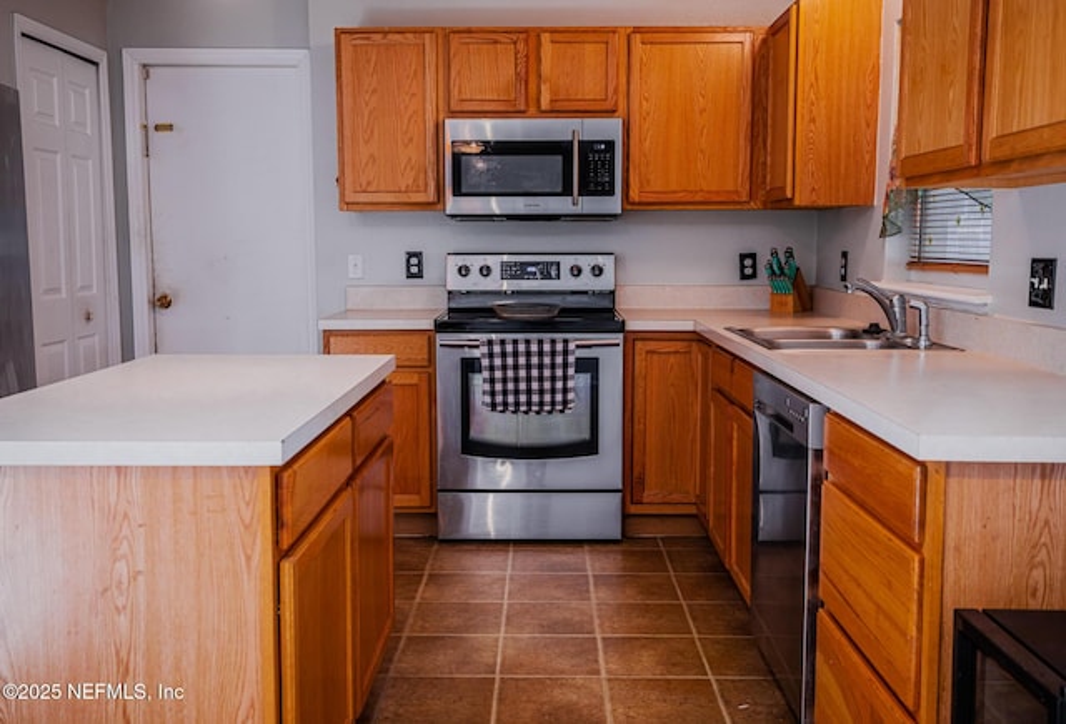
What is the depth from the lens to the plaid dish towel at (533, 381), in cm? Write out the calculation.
Opposite edges: (480, 375), (576, 375)
True span across the view: about 37.3 cm
Span in pixels = 576 - 480 = 96 px
Focal length: about 960 px
Depth = focal length * true span / span in pixels = 960 * 37.3 / 96 = 373.0 cm
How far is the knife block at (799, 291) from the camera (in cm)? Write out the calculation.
Opposite edges: (797, 270), (797, 313)
True span across the view: about 19.4 cm
Span in pixels = 313 - 270 = 43 px
Depth = focal length * true span / span in pixels = 960 * 19.4 / 43 = 433.1 cm
